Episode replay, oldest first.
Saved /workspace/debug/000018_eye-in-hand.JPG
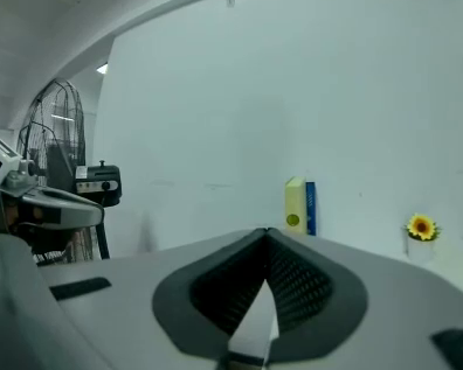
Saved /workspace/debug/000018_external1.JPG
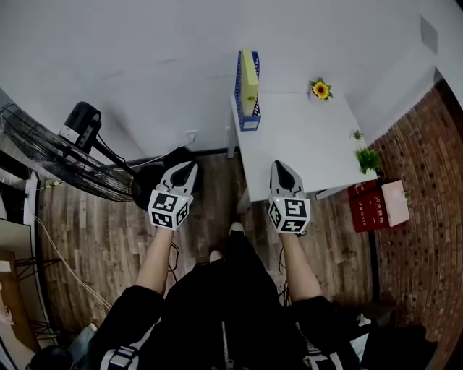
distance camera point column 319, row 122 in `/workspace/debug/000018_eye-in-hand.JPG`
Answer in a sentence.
Seen from the camera, point column 319, row 122 in `/workspace/debug/000018_eye-in-hand.JPG` lies at a depth of 55.9 centimetres.

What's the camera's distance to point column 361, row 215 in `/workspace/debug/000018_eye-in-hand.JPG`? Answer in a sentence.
Measured from the camera, point column 361, row 215 in `/workspace/debug/000018_eye-in-hand.JPG` is 54.0 centimetres away.

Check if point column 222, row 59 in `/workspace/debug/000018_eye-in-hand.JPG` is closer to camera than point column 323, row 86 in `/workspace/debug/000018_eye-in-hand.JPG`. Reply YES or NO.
NO

